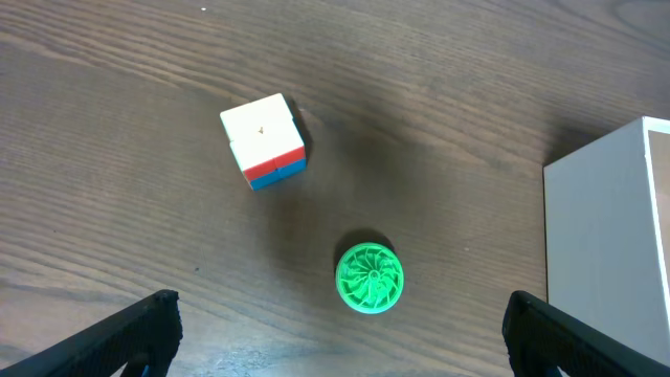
[request] what's the forward distance to the colourful cube at (264, 135) from the fingertips along the tool axis
[reply] 16.9 cm along the approach axis.
